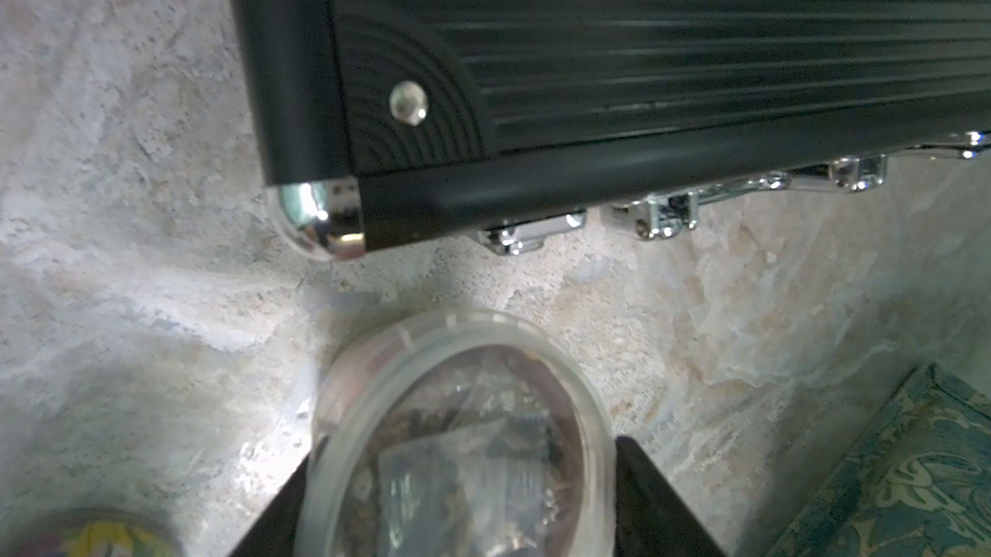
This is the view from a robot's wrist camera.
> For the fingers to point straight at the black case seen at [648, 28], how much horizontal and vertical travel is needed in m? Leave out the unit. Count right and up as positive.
0.040, 0.084
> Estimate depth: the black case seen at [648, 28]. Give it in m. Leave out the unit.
0.088
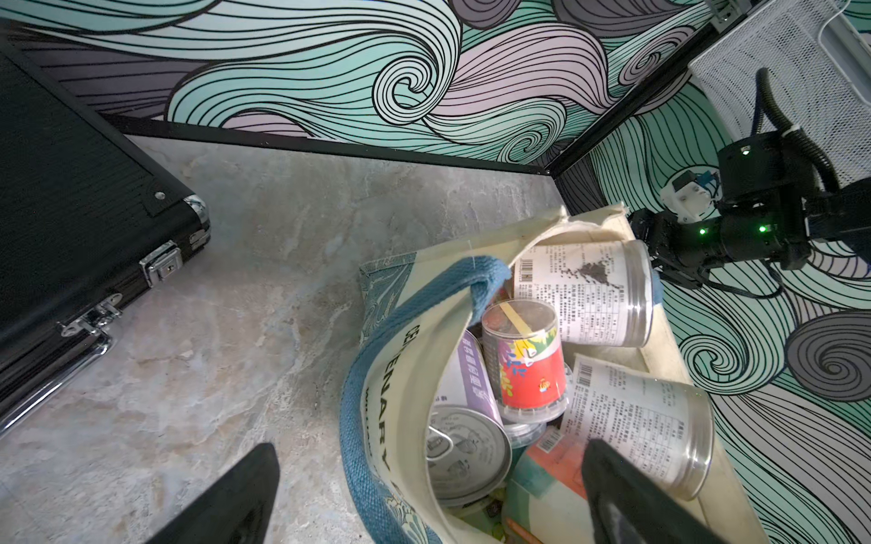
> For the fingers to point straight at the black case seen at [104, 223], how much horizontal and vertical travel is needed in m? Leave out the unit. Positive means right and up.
-0.222, 0.025
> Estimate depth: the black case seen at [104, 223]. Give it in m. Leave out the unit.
0.208
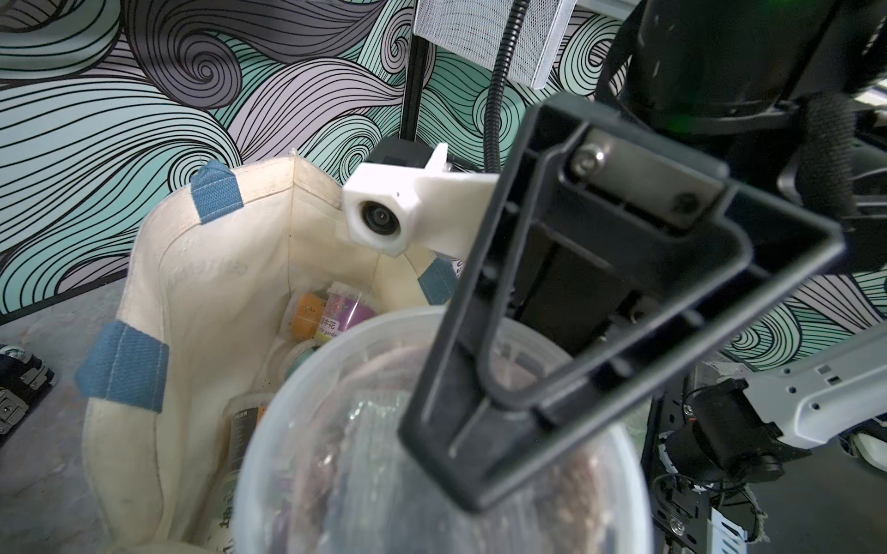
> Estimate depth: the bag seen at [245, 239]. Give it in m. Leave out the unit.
0.294
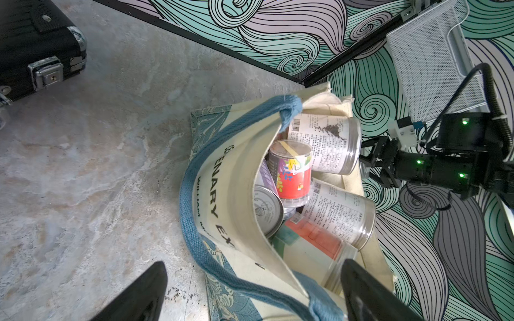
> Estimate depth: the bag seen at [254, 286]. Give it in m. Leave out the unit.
0.159
